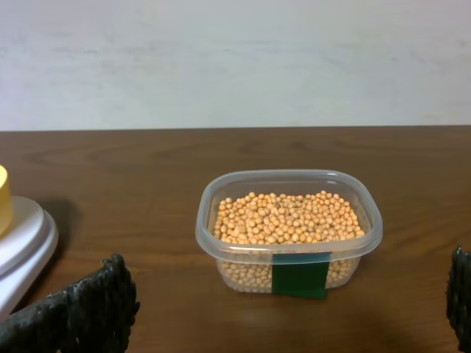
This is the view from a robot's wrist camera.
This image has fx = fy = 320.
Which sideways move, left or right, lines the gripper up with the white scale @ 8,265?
Left.

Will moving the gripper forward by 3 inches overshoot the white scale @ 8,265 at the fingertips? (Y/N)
N.

